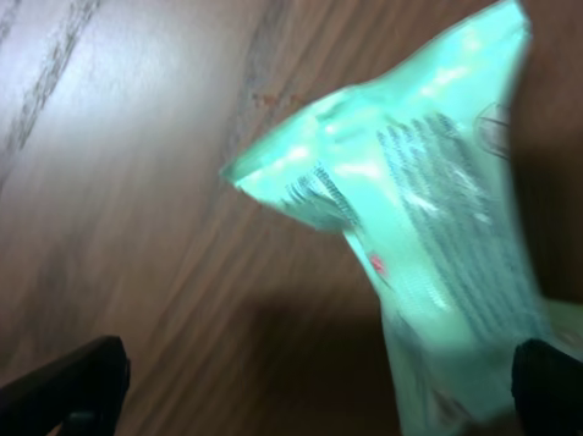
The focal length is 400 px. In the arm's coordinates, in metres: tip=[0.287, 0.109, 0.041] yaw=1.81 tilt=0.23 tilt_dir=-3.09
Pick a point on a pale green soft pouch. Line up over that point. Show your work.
Pale green soft pouch: at (381, 166)
Spot straight below the gripper: (309, 276)
Offset right in the picture ≈ 0.016 m
Offset up in the picture ≈ 0.045 m
Picture right, in the arm's axes = (cos(yaw), sin(yaw)) = (cos(1.81), sin(1.81)) = (-0.237, 0.972)
Picture up, in the arm's axes = (-sin(yaw), cos(yaw)) = (-0.972, -0.237)
Move = offset right × picture right + offset up × picture up = 0.016 × (-0.237, 0.972) + 0.045 × (-0.972, -0.237) = (-0.048, 0.005) m
Goal = tip + move = (0.287, 0.109) + (-0.048, 0.005) = (0.239, 0.114) m
Distance to move = √((-0.048)² + 0.005²) = 0.048 m
Lined up before the move (within 0.02 m)? 0.048 ≥ 0.02, so no
